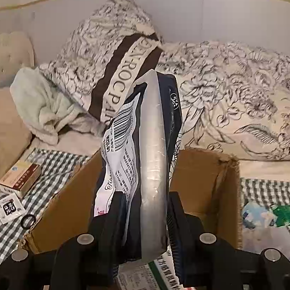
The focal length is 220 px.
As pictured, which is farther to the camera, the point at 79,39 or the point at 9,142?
the point at 79,39

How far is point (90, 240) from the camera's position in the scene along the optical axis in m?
0.077

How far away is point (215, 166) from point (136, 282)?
0.718 feet

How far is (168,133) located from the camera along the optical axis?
108 millimetres

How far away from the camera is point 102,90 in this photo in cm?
55.9

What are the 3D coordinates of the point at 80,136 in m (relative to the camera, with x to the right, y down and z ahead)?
(-0.215, -0.030, 0.705)

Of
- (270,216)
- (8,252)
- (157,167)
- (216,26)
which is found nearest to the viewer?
(157,167)

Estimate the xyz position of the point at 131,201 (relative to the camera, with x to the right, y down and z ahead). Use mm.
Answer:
(-6, 25, 94)

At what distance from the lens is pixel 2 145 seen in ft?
1.694

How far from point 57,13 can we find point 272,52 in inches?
53.58

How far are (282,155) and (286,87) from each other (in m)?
0.314

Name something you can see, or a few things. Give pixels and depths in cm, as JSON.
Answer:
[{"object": "open cardboard box", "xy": [209, 184], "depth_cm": 36.5}, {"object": "green wrapper", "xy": [289, 213], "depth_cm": 37.2}, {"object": "small carton", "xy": [19, 178], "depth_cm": 46.0}]

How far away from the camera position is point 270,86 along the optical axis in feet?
2.076

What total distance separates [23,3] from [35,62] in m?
0.519

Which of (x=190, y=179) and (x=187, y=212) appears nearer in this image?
(x=190, y=179)

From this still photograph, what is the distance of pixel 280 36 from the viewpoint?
37.68 inches

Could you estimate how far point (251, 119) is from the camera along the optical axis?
52.3 centimetres

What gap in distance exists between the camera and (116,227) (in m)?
0.086
